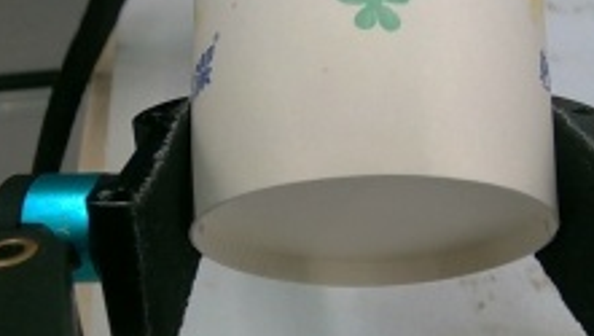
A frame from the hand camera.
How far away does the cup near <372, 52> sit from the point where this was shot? Approx. 0.075 metres
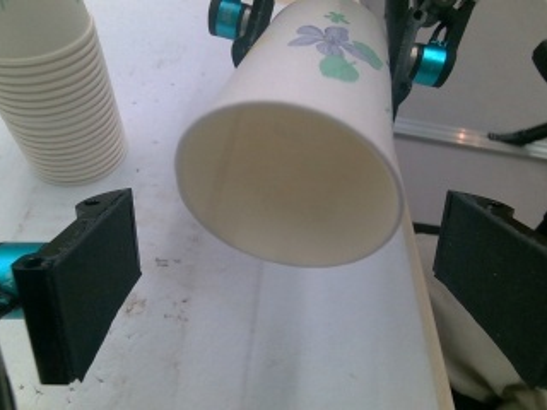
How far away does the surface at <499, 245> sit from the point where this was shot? Approx. 0.084 metres
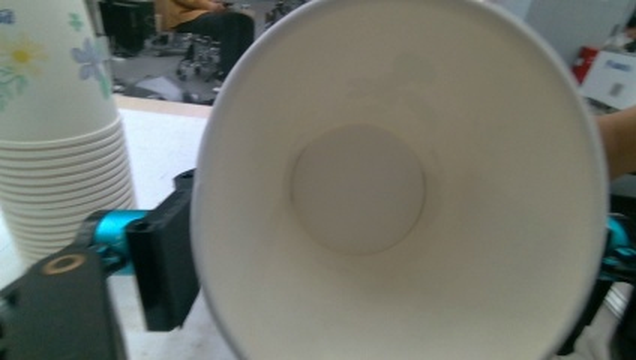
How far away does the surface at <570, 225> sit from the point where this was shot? Approx. 0.068 metres
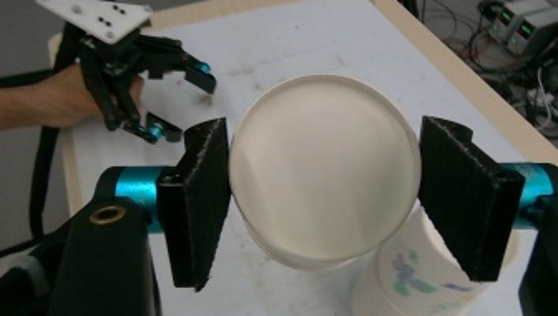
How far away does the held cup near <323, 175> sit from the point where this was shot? Approx. 0.104 metres
